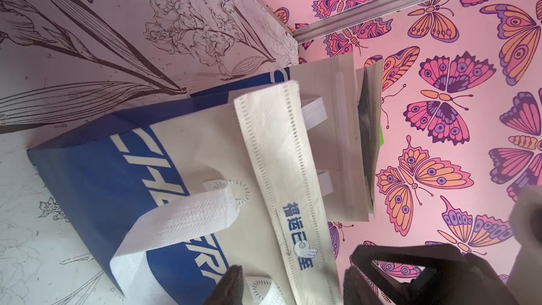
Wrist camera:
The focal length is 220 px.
What direction, left or right, puts the gripper in line with the bag @ (185, 187)?
Answer: left
Teleop check — nudging the hand 4.8 cm forward, would it still be short of the bag @ (185, 187)?
Answer: yes
